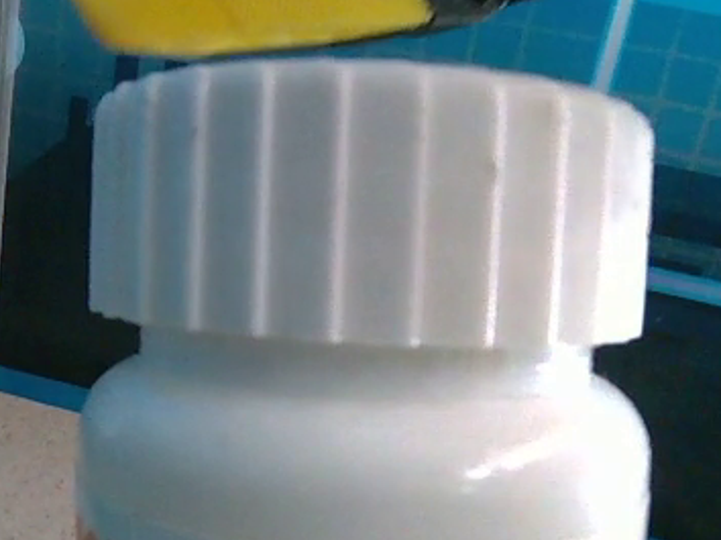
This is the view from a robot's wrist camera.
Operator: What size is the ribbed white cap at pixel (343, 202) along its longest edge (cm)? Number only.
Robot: 3.6
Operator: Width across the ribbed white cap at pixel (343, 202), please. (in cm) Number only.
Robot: 1.5
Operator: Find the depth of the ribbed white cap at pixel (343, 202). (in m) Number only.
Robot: 0.042
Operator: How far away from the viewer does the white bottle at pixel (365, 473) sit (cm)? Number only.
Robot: 4.3
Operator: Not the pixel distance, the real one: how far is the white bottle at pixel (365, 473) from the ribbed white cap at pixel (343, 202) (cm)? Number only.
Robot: 1.5
